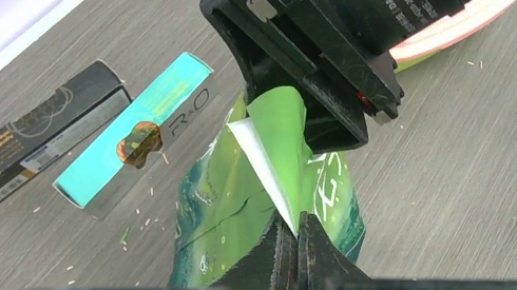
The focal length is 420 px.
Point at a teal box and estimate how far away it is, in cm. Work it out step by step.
Position in the image: (144, 131)
Edge pixels: (74, 205), (206, 66)
Apparent span = sqrt((206 - 74)^2 + (205 - 66)^2) = 192 px
Actual span: about 18.7 cm
Distance from the camera = focal length * actual span / apparent span = 420 * 18.7 / 192 = 40.9 cm
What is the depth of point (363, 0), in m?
0.153
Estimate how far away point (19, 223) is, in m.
0.412
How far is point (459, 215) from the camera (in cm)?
44.6
